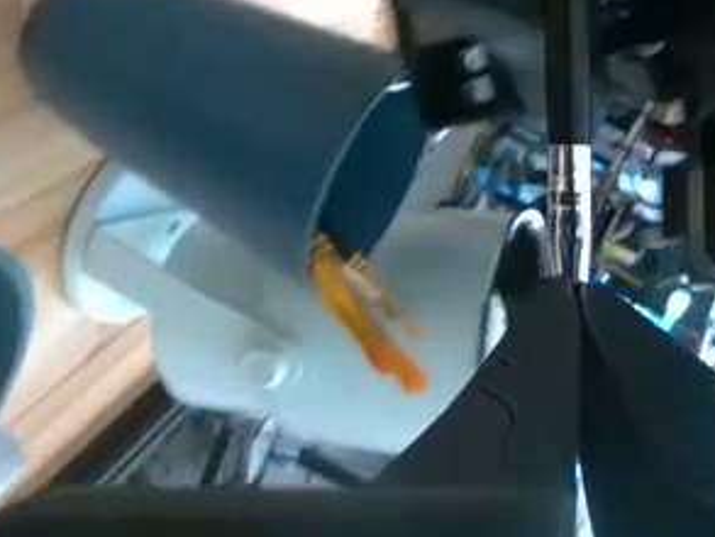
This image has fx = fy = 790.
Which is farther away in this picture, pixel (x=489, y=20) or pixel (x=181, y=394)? pixel (x=181, y=394)
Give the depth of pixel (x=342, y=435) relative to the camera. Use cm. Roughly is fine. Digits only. 33
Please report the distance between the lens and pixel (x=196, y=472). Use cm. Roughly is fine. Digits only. 296
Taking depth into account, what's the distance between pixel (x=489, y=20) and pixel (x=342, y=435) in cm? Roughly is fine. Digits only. 22
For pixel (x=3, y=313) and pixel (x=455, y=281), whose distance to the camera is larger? pixel (x=455, y=281)
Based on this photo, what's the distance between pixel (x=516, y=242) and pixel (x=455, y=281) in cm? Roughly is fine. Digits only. 4
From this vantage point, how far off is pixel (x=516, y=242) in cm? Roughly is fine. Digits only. 32
